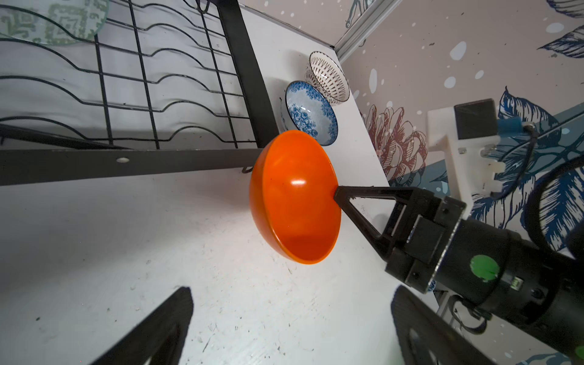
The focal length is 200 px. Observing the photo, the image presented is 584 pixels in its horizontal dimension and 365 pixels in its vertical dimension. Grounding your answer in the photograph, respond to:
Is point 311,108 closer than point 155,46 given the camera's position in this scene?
No

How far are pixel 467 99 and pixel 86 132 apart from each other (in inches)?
26.11

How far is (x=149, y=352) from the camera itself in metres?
0.068

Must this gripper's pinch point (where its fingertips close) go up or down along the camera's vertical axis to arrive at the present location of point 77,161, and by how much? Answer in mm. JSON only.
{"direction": "up", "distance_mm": 62}

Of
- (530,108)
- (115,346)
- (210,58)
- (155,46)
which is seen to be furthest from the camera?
(530,108)

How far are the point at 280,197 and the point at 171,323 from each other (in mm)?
140

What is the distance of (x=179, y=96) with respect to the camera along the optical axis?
0.265m

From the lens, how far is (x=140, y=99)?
0.775 feet

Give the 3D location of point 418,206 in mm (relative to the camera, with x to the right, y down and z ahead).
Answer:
(101, 21, 162)

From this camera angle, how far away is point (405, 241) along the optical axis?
0.162m

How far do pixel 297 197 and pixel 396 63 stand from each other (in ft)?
1.797

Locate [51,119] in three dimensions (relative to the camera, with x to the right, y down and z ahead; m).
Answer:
(-0.218, -0.050, 0.186)

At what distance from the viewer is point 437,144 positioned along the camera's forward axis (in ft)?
0.584

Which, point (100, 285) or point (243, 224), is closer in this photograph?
point (100, 285)

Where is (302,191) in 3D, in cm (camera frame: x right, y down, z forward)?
(1.3, 1.4, 22.5)

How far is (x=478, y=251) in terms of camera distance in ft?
0.471

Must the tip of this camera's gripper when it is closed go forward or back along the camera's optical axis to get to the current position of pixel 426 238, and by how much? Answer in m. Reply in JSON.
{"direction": "forward", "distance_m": 0.048}

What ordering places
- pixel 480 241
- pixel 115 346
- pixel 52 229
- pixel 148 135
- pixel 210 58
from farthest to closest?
pixel 210 58
pixel 148 135
pixel 52 229
pixel 480 241
pixel 115 346

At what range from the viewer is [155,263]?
0.201m

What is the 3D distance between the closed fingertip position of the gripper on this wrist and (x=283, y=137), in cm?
12.1

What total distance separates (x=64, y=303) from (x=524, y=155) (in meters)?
0.701

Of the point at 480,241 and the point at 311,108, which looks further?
the point at 311,108

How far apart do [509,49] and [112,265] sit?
704 millimetres

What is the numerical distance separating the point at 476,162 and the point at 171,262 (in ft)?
0.958

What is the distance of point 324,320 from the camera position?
29.2 centimetres

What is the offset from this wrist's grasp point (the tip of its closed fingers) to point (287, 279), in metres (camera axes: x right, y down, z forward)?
(-0.004, 0.079, 0.186)

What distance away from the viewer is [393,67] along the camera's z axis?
575mm
